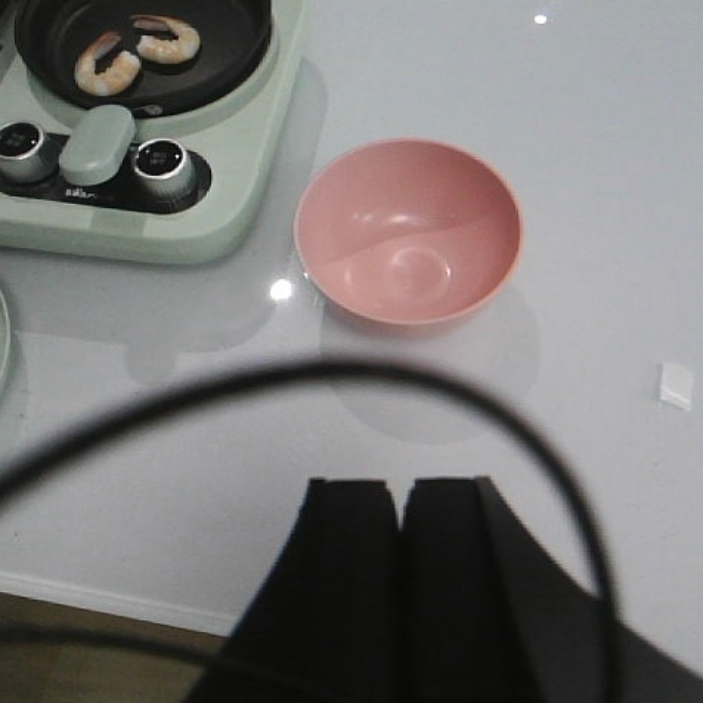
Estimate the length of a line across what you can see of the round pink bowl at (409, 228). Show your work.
True size: about 13.3 cm
Edge pixels: (294, 231), (520, 231)
Size in the image = 520 - 294 = 226 px
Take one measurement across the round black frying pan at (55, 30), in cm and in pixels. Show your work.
True size: about 15.0 cm
Edge pixels: (22, 58), (262, 58)
Size in the image = 262 - 22 = 240 px
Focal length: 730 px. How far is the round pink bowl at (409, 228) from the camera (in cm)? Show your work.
Depth = focal length * true size / size in the image = 730 * 13.3 / 226 = 43.0 cm
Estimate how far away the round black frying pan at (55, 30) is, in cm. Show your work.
Depth = focal length * true size / size in the image = 730 * 15.0 / 240 = 45.6 cm
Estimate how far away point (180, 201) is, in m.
0.43
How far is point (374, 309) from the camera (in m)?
0.46
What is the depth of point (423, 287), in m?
0.46
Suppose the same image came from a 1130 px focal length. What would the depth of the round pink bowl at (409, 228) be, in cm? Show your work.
Depth = focal length * true size / size in the image = 1130 * 13.3 / 226 = 66.5 cm
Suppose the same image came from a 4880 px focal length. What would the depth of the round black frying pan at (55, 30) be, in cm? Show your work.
Depth = focal length * true size / size in the image = 4880 * 15.0 / 240 = 305.0 cm
